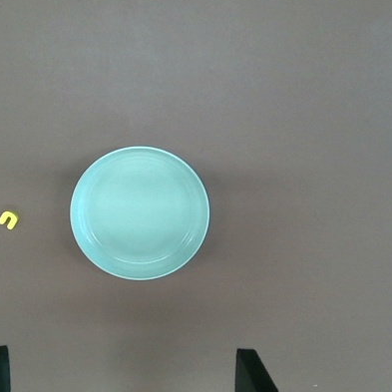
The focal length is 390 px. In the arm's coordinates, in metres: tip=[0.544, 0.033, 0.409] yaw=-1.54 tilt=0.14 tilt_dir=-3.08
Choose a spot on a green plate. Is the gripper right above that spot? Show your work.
Green plate: at (140, 212)
Where the gripper would land: (140, 188)
Gap right in the image ≈ -0.001 m
Gap up in the image ≈ -0.037 m
Image right, in the arm's axes = (cos(yaw), sin(yaw)) = (cos(-1.54), sin(-1.54)) = (0.031, -1.000)
Image up, in the arm's axes = (-sin(yaw), cos(yaw)) = (1.000, 0.031)
Move = gap right * image right + gap up * image up = -0.001 * (0.031, -1.000) + (-0.037) * (1.000, 0.031) = (-0.037, 0.000) m
New position = tip + move = (0.544, 0.033) + (-0.037, 0.000) = (0.507, 0.033) m
Distance to move = sqrt((-0.037)^2 + 0.000^2) = 0.037 m
Lined up (within 0.02 m)? 0.037 >= 0.02, so no
